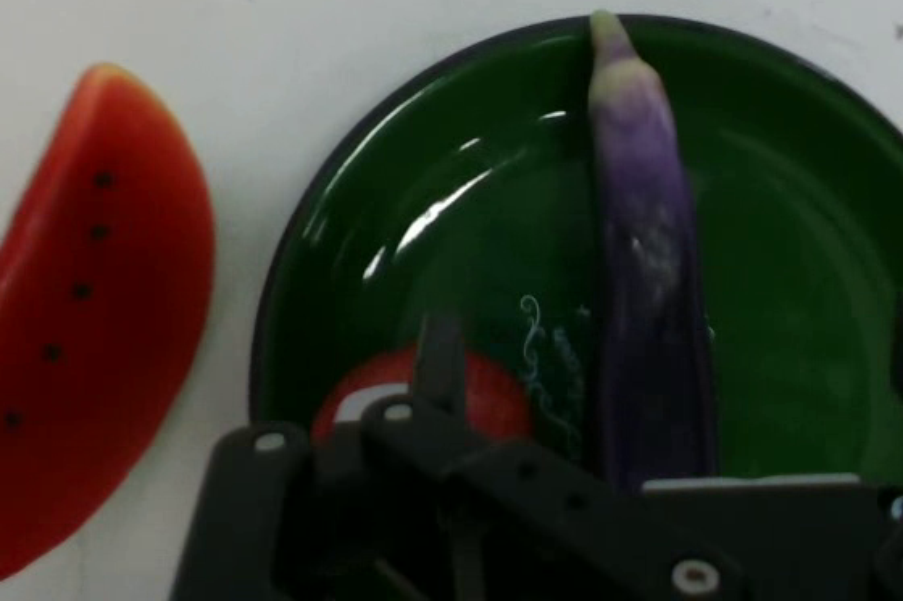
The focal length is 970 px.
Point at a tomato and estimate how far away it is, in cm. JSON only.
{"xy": [486, 398], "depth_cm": 26.1}
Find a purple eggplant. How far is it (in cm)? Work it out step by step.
Position in the image: (645, 247)
Opposite edges: (602, 250), (697, 244)
Apparent size = √((697 - 602)² + (250 - 244)²) = 95 px
Physical size ≈ 2.6 cm
Distance from the camera = focal length × physical size / apparent size = 970 × 2.6 / 95 = 26.5 cm
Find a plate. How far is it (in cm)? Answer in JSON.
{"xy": [807, 198], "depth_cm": 30.1}
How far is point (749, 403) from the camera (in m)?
0.292
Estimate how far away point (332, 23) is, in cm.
33.5
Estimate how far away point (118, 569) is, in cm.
29.3
